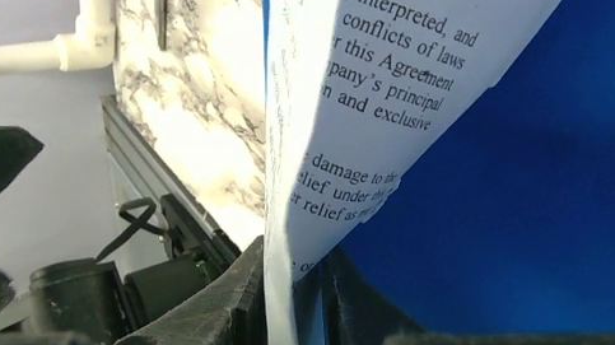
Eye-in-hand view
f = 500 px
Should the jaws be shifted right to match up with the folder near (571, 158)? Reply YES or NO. YES
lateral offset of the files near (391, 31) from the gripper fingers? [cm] right 1.9 cm
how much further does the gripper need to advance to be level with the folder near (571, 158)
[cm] about 1.5 cm
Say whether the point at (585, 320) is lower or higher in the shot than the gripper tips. lower
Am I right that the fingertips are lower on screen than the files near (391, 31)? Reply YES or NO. YES
